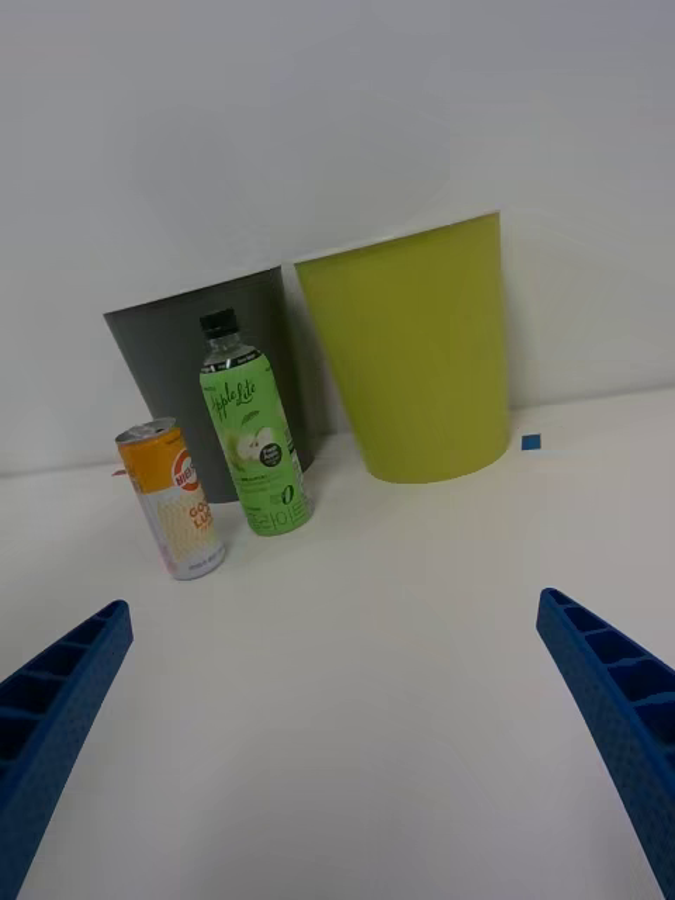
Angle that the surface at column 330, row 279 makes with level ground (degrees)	80
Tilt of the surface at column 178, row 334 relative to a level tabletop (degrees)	84
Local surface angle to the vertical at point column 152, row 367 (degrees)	7
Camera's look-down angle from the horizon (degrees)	21
